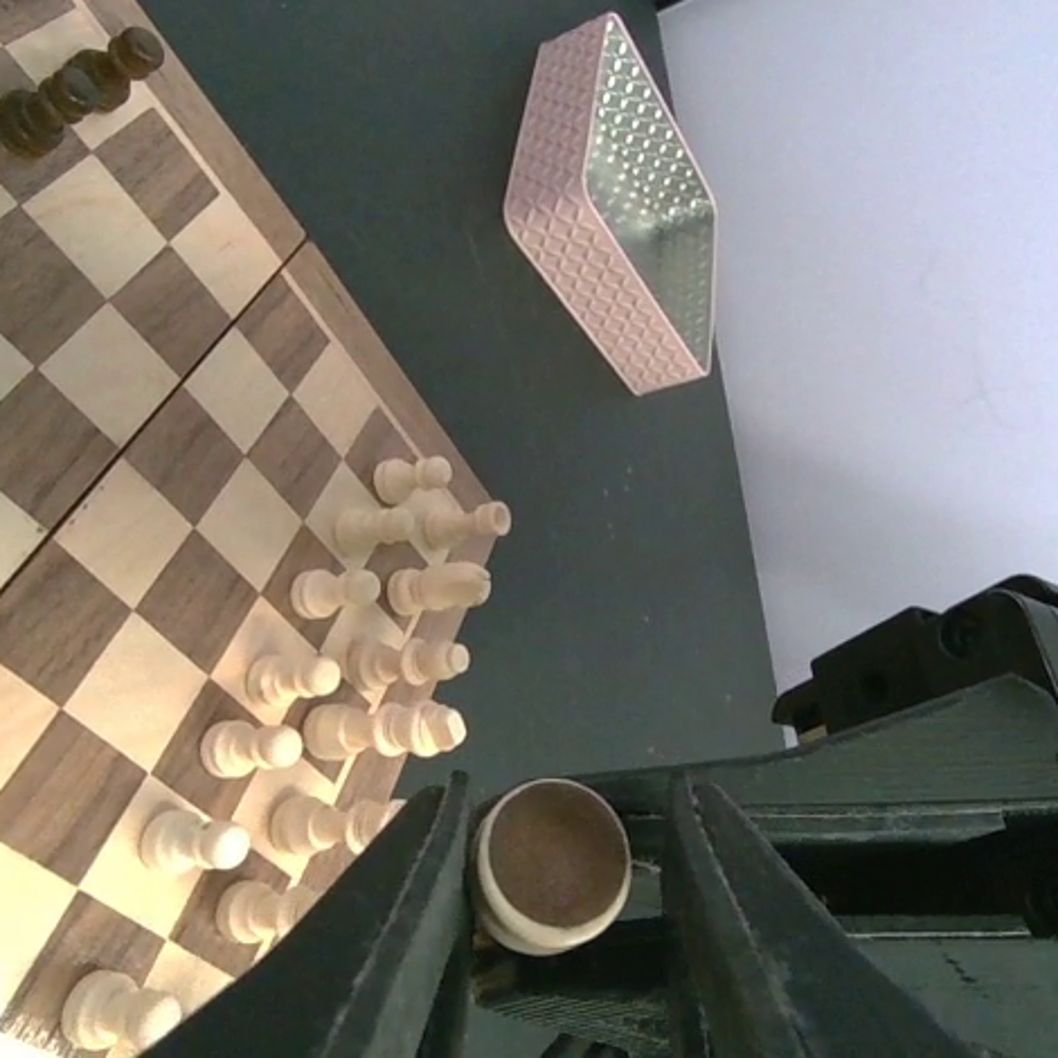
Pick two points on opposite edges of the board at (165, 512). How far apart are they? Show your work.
Physical size ≈ 26.1 cm
Endpoints: (165, 66), (165, 987)
Size in the image = 987 - 66 = 921 px
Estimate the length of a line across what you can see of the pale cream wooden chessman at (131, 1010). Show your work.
Physical size ≈ 2.7 cm
Endpoints: (64, 1010), (181, 1010)
Size in the image = 181 - 64 = 117 px
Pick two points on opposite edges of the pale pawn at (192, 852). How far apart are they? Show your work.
Physical size ≈ 1.3 cm
Endpoints: (188, 871), (201, 818)
Size in the image = √((201 - 188)² + (871 - 818)²) = 55 px
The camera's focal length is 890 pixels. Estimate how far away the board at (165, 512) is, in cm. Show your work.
Distance from the camera = focal length · physical size / size in the image = 890 · 26.1 / 921 = 25.2 cm
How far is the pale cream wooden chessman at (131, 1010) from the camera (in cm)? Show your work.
Distance from the camera = focal length · physical size / size in the image = 890 · 2.7 / 117 = 20.5 cm
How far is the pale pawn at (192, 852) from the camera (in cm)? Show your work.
Distance from the camera = focal length · physical size / size in the image = 890 · 1.3 / 55 = 21.0 cm
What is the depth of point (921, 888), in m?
0.13
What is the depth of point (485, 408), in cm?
43.3
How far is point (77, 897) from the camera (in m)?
0.21
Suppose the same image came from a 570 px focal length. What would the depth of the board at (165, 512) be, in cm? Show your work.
Distance from the camera = focal length · physical size / size in the image = 570 · 26.1 / 921 = 16.2 cm
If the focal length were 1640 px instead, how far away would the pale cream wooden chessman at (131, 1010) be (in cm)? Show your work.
Distance from the camera = focal length · physical size / size in the image = 1640 · 2.7 / 117 = 37.8 cm
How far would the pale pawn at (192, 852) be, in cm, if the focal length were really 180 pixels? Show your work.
Distance from the camera = focal length · physical size / size in the image = 180 · 1.3 / 55 = 4.3 cm
